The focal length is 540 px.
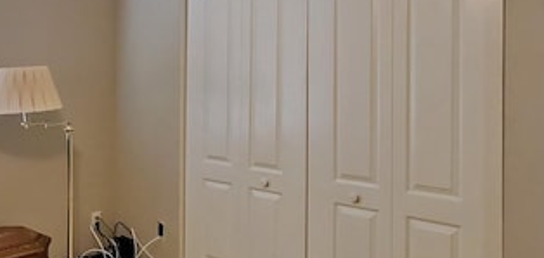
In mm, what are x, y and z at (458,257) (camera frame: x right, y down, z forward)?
(744, 517, 2223)

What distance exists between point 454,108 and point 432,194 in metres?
0.37

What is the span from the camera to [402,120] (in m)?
2.35

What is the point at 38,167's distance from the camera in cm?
323

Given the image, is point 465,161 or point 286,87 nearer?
point 465,161

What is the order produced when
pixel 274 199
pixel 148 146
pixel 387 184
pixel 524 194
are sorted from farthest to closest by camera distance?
pixel 148 146, pixel 274 199, pixel 387 184, pixel 524 194

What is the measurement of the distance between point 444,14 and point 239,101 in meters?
1.19

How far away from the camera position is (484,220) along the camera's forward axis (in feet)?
7.04

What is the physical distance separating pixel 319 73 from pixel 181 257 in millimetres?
1482

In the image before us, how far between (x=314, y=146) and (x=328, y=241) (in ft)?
1.52

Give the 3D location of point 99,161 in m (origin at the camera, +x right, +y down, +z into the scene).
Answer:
(-1.16, 0.22, 3.58)

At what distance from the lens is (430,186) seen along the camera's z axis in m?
2.29

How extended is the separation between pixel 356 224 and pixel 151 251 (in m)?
1.52

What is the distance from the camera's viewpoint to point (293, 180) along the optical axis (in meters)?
2.76

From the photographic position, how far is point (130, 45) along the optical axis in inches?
139

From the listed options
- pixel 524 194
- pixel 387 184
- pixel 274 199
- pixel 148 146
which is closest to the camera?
pixel 524 194

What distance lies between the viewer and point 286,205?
2.79m

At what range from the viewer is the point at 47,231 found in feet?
10.8

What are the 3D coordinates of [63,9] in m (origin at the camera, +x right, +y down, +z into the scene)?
(-1.29, -0.74, 3.30)

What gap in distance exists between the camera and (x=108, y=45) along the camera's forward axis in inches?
141

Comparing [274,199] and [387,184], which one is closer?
[387,184]

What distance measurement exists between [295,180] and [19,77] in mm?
1521
